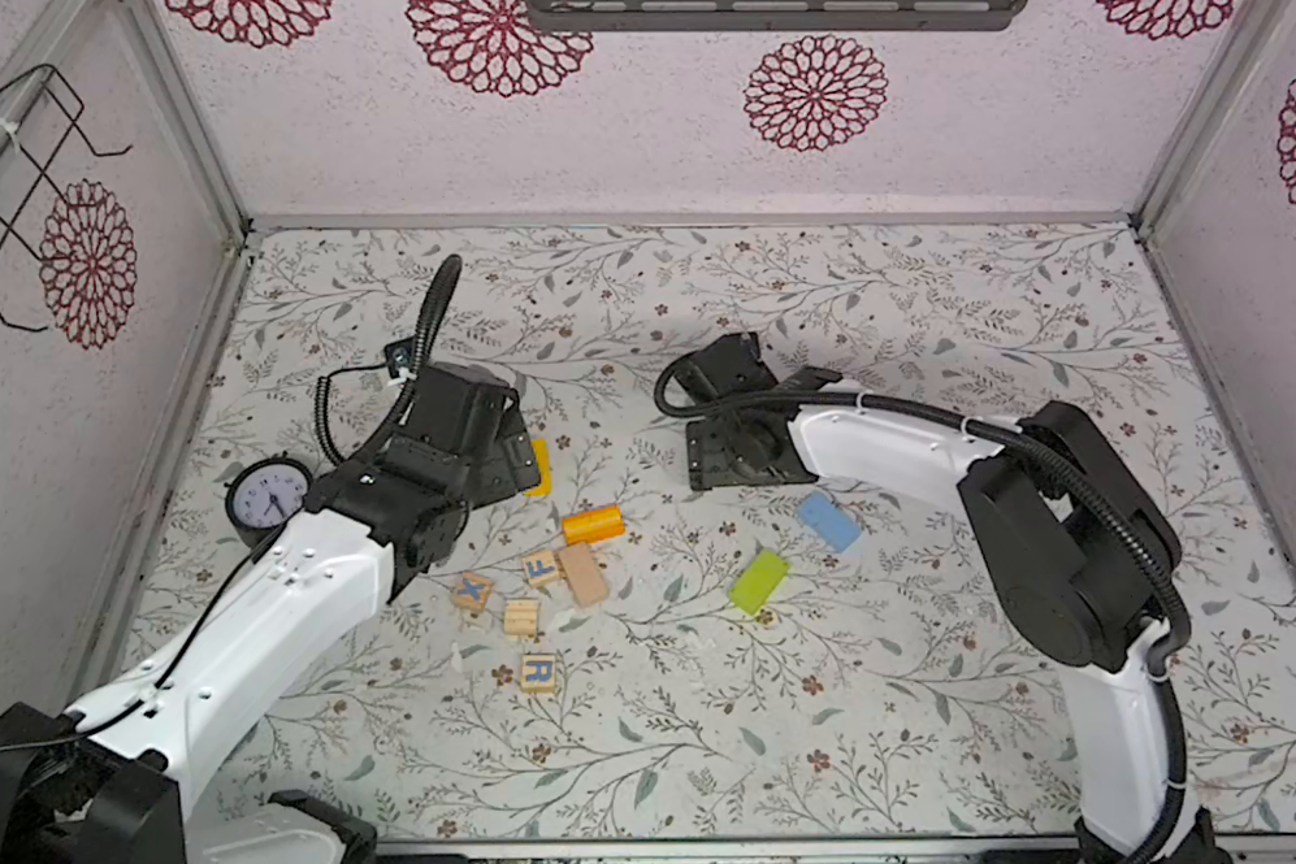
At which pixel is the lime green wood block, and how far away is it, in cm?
(751, 591), 92.0 cm
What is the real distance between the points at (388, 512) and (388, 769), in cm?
36.4
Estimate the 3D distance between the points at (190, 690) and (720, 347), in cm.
47.5
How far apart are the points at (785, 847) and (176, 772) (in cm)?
53.5
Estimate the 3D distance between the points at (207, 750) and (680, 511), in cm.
57.9
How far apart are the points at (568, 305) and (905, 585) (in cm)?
49.3
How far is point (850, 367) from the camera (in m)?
1.10
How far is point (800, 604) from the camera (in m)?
0.92
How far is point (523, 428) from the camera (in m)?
0.81
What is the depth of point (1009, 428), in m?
0.59
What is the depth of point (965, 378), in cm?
108.8
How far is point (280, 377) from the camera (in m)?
1.09
